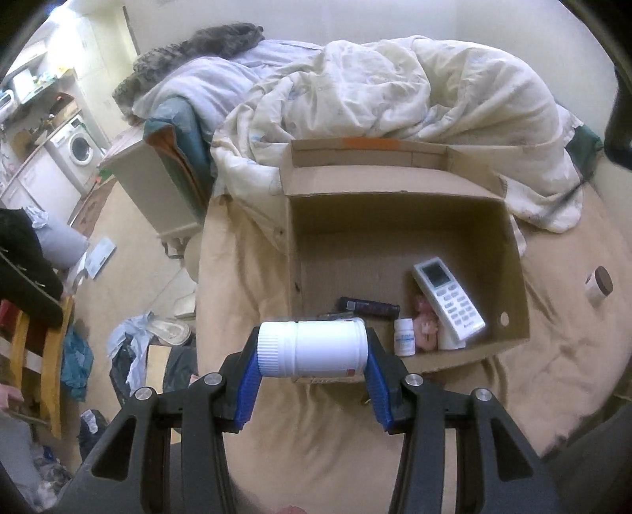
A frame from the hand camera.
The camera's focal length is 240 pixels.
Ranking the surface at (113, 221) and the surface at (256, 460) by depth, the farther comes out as the surface at (113, 221).
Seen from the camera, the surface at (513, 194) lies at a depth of 0.354m.
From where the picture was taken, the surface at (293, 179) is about 0.302m away.
